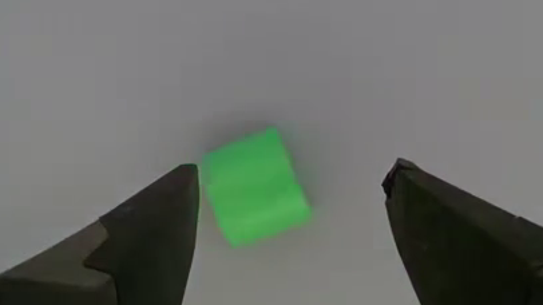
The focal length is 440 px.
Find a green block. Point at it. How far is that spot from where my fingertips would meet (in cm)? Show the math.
Where the fingertips would meet: pixel (288, 184), depth ≈ 11.0 cm
Green block: pixel (254, 193), depth ≈ 16.1 cm
Forward = object depth - fingertip depth = 16.1 - 11.0 = 5.1 cm
Right of the fingertips ≈ -0.8 cm
Down from the fingertips ≈ 1.2 cm
Total distance = sqrt(forward^2 + right^2 + down^2) = sqrt(5.1^2 + (-0.8)^2 + 1.2^2) = 5.3 cm
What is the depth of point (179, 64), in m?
0.169
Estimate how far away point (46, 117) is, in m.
0.170
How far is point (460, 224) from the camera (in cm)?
7.1
